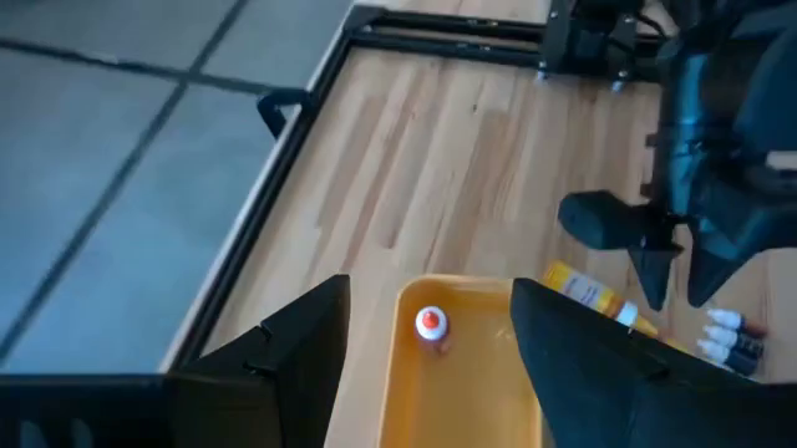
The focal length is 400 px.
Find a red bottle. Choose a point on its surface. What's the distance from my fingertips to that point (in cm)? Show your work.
Where the fingertips would meet: pixel (438, 297), depth ≈ 11.0 cm
Red bottle: pixel (431, 324), depth ≈ 35.7 cm
Forward = object depth - fingertip depth = 35.7 - 11.0 = 24.7 cm
Right of the fingertips ≈ 1.7 cm
Down from the fingertips ≈ 6.7 cm
Total distance = √(forward² + right² + down²) = √(24.7² + 1.7² + 6.7²) = 25.6 cm
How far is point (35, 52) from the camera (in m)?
2.206
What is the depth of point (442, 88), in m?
0.604
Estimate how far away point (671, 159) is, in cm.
29.1
